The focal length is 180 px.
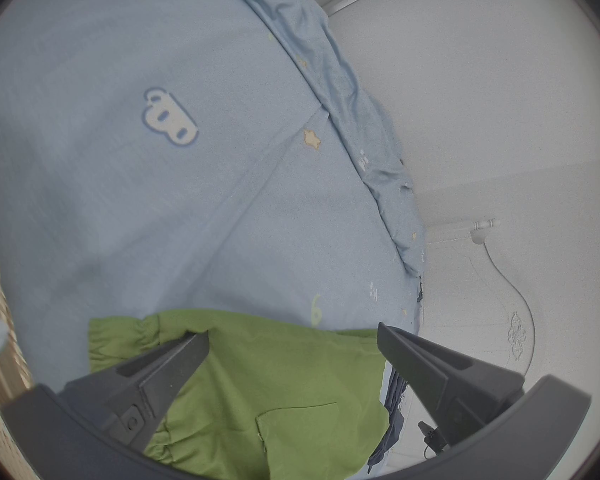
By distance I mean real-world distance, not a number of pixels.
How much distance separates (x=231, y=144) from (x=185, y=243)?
0.09m

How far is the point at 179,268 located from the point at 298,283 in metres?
0.11

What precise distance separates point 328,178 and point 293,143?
79 millimetres

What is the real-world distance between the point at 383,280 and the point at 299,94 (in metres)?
0.42

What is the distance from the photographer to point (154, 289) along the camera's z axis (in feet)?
0.28

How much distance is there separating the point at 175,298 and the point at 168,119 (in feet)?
0.40

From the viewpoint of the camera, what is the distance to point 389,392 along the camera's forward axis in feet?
1.38

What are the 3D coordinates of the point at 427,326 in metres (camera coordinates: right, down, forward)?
(0.688, 0.463, 0.820)

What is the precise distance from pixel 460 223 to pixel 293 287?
54.78 inches

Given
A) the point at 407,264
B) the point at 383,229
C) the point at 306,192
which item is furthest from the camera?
the point at 407,264

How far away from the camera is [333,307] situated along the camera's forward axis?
22.9cm

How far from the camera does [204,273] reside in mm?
111

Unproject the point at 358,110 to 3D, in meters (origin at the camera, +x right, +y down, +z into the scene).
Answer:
(0.126, -0.273, 0.329)

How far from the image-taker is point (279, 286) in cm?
16.2

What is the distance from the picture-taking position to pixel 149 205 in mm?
88

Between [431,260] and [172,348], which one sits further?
[431,260]

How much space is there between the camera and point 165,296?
3.51 inches

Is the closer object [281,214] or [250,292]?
[250,292]

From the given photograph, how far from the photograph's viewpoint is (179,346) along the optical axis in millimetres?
61

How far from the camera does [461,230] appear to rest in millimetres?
983

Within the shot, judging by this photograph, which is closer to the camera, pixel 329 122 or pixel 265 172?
pixel 265 172

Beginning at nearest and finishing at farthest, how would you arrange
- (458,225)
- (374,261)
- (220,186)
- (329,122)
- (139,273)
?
(139,273)
(220,186)
(329,122)
(374,261)
(458,225)

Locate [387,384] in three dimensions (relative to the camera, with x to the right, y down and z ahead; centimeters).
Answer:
(25.8, 42.1, 42.1)
